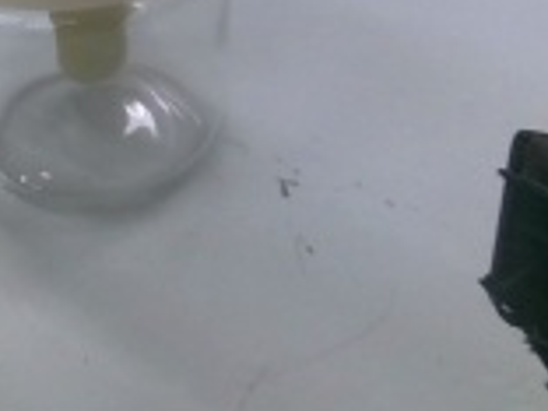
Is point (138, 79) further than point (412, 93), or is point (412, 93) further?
point (412, 93)

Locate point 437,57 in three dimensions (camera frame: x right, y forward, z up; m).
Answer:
(0.057, 0.285, 0.053)

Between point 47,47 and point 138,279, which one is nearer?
point 47,47

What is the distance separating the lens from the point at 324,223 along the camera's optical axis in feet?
0.729

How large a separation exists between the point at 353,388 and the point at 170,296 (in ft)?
0.160

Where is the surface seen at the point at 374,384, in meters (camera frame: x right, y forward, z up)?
(0.021, 0.188, -0.040)

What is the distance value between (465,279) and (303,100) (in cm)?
8.2

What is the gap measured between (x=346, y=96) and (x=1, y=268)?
129 millimetres

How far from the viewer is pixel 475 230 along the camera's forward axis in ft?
0.742

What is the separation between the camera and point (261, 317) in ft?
0.647

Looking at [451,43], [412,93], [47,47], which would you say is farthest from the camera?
[451,43]

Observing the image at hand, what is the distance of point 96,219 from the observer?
0.215m

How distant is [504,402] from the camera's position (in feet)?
0.619

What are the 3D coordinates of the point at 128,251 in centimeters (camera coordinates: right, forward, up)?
(-4.0, 20.8, -1.2)

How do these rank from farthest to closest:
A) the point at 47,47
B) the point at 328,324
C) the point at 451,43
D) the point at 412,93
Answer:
the point at 451,43, the point at 412,93, the point at 328,324, the point at 47,47

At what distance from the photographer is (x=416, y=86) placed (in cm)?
27.3

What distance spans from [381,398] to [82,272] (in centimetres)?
7.9

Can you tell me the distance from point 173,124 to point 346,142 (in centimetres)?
6.3

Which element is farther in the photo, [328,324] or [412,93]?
[412,93]

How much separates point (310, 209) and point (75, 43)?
0.282 feet

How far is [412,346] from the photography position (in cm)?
19.6

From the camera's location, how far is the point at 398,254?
217 mm

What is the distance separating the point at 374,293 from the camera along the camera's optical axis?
20.7cm
